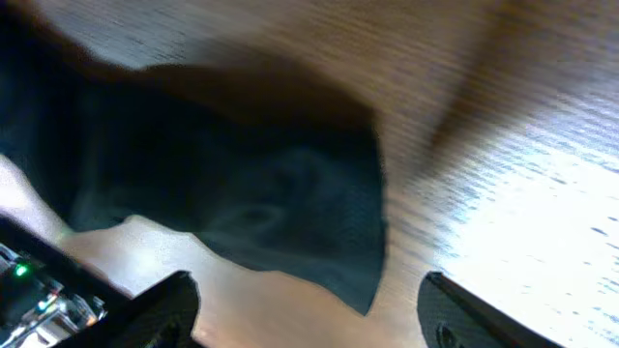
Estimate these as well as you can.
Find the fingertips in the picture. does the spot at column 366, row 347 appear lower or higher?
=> In the picture, the spot at column 366, row 347 appears lower than the fingertips.
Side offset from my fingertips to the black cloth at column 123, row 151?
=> For the fingers to line up with the black cloth, the hand should shift 8 cm left.
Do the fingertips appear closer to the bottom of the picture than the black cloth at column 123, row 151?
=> Yes.
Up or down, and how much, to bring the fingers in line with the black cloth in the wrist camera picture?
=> In the tool frame, the up-or-down offset from the tool line to the black cloth is 2 cm up.
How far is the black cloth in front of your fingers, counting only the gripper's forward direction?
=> Only counting the approach direction, the black cloth is forward of the fingertip plane by 6 cm.
